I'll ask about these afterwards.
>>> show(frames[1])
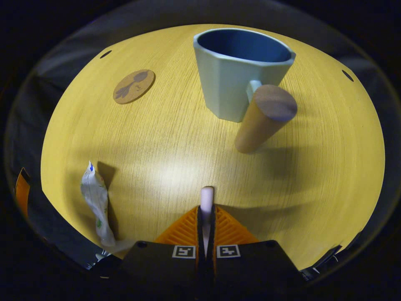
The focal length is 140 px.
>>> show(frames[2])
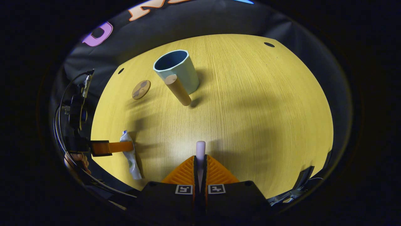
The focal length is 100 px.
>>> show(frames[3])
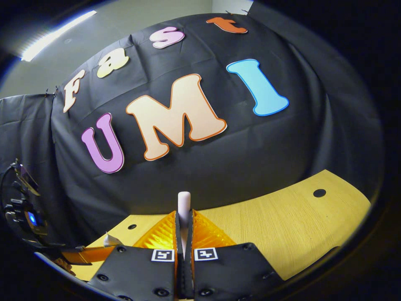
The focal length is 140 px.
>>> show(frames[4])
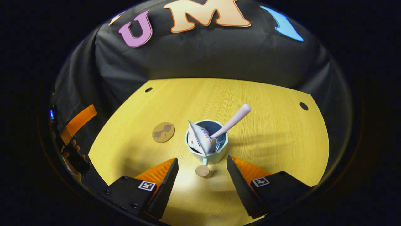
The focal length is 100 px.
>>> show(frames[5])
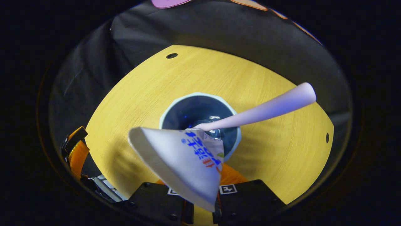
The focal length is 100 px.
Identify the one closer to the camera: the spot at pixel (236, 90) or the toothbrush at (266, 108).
the toothbrush at (266, 108)
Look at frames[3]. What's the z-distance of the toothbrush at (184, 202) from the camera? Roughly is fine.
130 millimetres
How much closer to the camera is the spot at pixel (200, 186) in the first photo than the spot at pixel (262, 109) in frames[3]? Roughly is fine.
324 millimetres
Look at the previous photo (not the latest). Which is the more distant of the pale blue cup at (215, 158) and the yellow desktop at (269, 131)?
the yellow desktop
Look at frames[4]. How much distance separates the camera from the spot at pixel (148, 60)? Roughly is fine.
475 millimetres
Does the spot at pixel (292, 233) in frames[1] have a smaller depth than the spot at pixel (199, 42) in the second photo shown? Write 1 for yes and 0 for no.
1
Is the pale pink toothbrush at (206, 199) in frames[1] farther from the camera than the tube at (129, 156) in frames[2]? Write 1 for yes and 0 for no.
0
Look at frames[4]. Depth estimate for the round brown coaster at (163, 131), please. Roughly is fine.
309 millimetres
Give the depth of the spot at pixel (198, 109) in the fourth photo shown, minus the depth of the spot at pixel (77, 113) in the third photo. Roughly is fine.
-206 millimetres
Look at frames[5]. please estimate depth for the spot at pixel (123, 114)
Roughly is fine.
252 millimetres
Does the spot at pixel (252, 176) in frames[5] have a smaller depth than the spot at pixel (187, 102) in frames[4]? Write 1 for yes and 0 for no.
1
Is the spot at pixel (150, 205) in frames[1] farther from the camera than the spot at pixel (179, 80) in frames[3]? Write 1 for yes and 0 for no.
0
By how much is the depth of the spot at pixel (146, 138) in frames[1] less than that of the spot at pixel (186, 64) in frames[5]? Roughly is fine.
164 millimetres
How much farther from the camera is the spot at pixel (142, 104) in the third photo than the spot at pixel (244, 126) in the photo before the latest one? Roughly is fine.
264 millimetres
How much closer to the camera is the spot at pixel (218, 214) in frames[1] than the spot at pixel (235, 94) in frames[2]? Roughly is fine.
91 millimetres
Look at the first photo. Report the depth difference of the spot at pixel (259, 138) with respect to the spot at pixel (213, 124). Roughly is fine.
-74 millimetres
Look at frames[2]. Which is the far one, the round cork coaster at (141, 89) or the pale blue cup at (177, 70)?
the round cork coaster
